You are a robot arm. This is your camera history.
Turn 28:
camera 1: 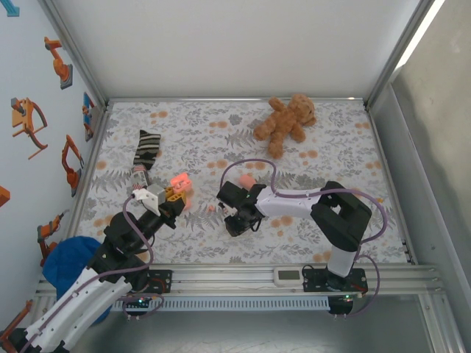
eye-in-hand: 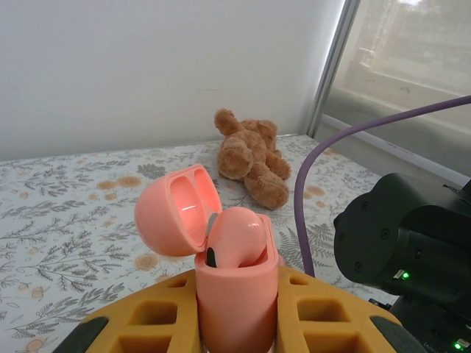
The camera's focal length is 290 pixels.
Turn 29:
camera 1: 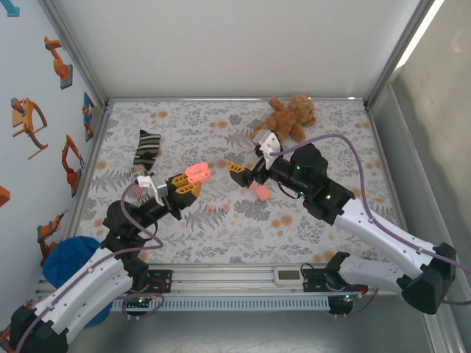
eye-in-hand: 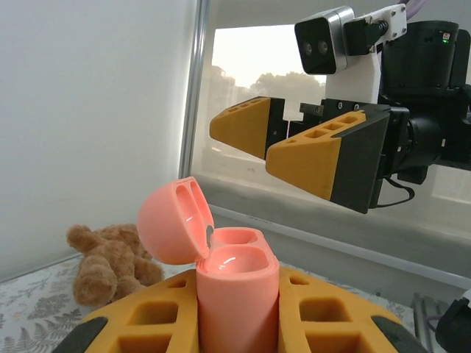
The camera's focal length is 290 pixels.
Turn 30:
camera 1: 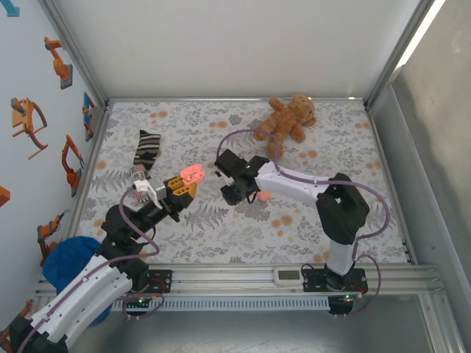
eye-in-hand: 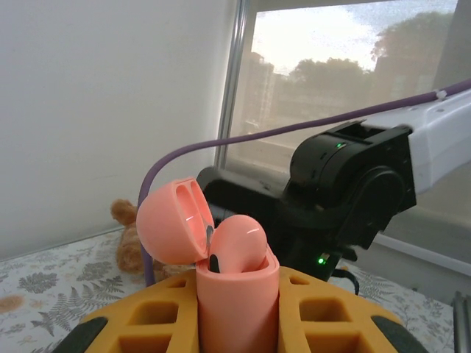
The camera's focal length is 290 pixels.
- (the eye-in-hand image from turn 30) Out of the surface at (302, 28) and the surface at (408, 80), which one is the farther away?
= surface at (302, 28)
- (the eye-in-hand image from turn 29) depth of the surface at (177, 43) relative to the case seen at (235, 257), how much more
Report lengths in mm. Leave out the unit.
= 827
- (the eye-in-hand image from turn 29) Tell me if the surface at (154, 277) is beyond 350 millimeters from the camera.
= Yes.
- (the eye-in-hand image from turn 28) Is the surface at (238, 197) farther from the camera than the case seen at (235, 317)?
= Yes.
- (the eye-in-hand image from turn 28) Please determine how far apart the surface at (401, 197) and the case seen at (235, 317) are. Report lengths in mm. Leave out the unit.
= 135
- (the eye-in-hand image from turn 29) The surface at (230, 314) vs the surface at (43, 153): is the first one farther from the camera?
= No.
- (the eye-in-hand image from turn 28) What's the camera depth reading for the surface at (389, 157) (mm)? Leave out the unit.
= 860
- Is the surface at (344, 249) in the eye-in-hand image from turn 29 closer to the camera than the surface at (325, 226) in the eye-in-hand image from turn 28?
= No.
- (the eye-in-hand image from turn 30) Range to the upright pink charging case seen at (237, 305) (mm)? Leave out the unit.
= 63
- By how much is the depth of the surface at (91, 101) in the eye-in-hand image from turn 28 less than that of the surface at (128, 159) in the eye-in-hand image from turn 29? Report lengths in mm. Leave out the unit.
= 219
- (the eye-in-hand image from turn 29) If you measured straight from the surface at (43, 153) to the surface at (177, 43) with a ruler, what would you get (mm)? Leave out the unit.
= 514
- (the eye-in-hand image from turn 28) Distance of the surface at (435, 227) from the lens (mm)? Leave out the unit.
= 156
